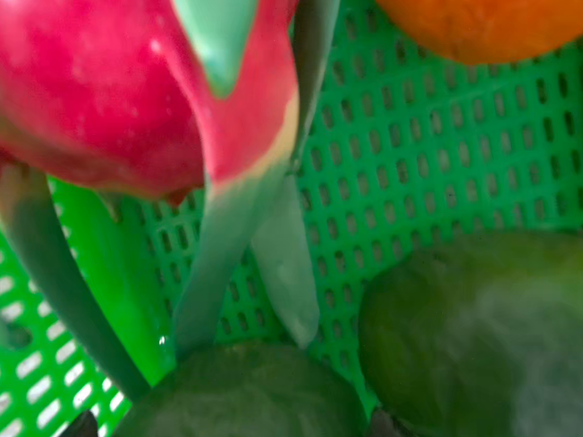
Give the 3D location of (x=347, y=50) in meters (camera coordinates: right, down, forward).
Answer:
(0.017, -0.054, 0.126)

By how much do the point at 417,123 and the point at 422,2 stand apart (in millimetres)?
41

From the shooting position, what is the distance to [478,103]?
133 mm

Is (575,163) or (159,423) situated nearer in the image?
(159,423)

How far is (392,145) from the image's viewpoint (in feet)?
0.435

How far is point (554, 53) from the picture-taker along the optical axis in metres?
0.134

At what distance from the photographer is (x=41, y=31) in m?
0.044

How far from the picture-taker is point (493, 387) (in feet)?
0.287

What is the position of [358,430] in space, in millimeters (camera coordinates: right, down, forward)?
(16, 51, 93)

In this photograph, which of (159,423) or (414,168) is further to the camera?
(414,168)

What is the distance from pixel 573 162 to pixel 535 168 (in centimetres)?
1.3

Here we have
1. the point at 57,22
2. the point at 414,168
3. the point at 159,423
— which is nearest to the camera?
the point at 57,22

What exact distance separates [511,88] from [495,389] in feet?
0.308

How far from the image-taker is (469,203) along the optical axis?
0.138 meters

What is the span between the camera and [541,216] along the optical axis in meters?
0.140

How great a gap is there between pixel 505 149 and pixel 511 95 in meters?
0.017

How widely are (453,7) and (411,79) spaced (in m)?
0.034

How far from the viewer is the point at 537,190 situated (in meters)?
0.139

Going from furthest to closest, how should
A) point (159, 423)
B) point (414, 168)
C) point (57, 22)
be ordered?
point (414, 168)
point (159, 423)
point (57, 22)

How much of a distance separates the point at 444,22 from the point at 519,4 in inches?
0.61

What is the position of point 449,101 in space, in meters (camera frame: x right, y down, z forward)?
(0.052, -0.037, 0.132)

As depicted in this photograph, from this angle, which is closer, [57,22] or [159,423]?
[57,22]

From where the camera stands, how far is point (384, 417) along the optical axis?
9.1 centimetres
